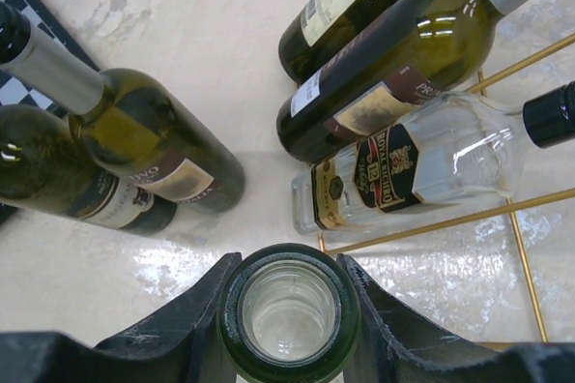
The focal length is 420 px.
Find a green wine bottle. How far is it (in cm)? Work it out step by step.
Location: (28, 167)
Edges: (10, 204), (34, 106)
Size in the image = √((34 - 10)² + (204 - 106)²) = 101 px
Physical size ≈ 7.2 cm
Distance = focal length · physical size / size in the image = 420 · 7.2 / 101 = 29.9 cm
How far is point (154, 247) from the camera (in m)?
0.47
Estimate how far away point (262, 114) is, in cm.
47.7
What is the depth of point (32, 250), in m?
0.50
